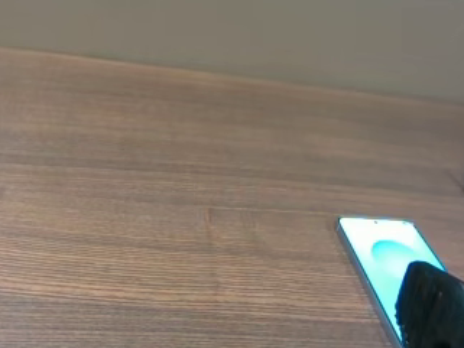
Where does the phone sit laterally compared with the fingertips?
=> Right by 0.173 metres.
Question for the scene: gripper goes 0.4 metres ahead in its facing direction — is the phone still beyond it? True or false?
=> False.
